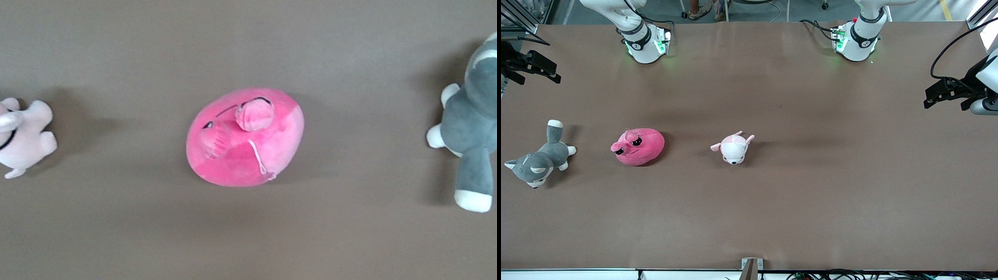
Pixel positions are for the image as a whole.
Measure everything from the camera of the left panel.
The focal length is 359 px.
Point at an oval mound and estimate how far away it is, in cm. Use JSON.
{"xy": [246, 138], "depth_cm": 48.4}
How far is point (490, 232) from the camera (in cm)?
65.9
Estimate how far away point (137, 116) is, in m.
0.634
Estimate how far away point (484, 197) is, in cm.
52.8
